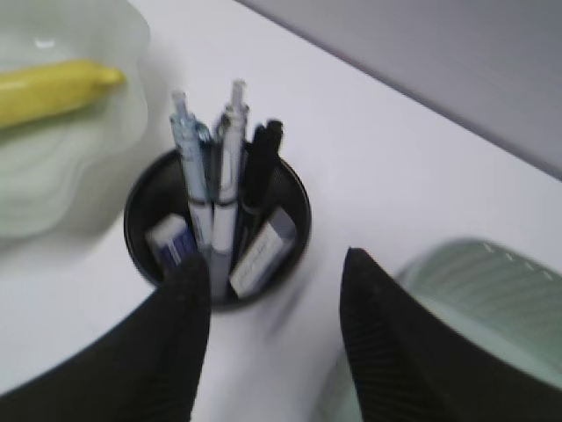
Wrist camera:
Along the tool axis, the pen holder at pixel (159, 193) sits beyond the tool tip by 0.085 meters.
The distance between the camera and the black pen at pixel (260, 166) comes out to 0.200 meters.
Along its own axes, the gripper should go toward the black pen at pixel (260, 166) by 0.007 meters to the left and 0.002 meters up.
